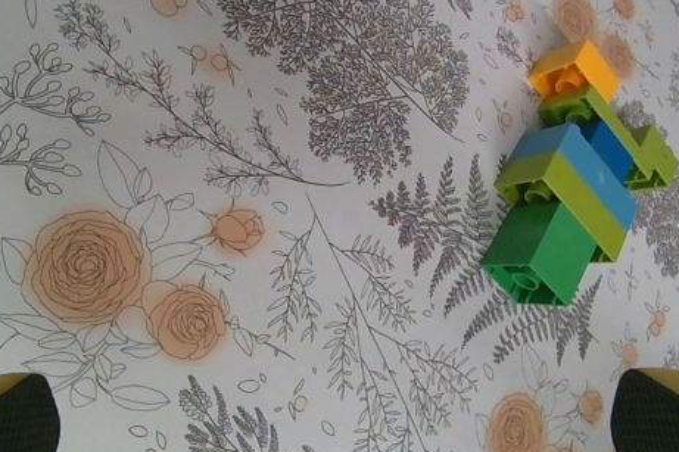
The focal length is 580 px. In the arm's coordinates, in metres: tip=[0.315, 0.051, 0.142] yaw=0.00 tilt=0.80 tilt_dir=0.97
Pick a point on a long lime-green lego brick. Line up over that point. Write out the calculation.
Long lime-green lego brick: pixel (547, 168)
Going straight down, the gripper lands at: (149, 345)
Offset right in the image ≈ 0.174 m
Offset up in the image ≈ 0.074 m
Image right, in the arm's axes = (cos(yaw), sin(yaw)) = (cos(0.00), sin(0.00)) = (1.000, 0.000)
Image up, in the arm's axes = (-sin(yaw), cos(yaw)) = (0.000, 1.000)
Move = offset right * image right + offset up * image up = 0.174 * (1.000, 0.000) + 0.074 * (0.000, 1.000) = (0.174, 0.074) m
Target = tip + move = (0.315, 0.051) + (0.174, 0.074) = (0.489, 0.125) m
Distance to move = sqrt(0.174^2 + 0.074^2) = 0.189 m
Already lined up (within 0.02 m)? 0.189 >= 0.02, so no
